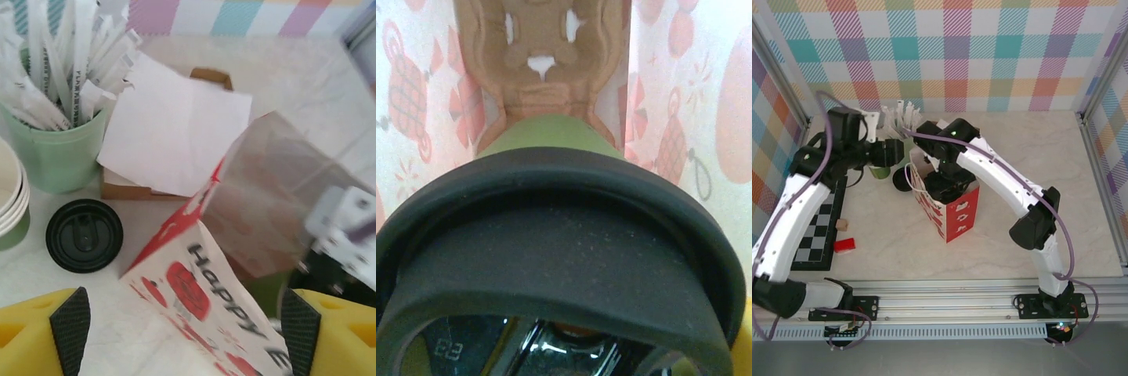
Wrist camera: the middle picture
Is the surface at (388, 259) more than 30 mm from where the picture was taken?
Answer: Yes.
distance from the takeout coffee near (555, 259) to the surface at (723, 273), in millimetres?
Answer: 37 mm.
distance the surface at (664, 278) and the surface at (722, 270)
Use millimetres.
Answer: 18 mm.
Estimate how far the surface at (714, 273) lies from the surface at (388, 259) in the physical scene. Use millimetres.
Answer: 67 mm.
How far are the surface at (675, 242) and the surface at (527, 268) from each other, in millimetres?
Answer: 33 mm.
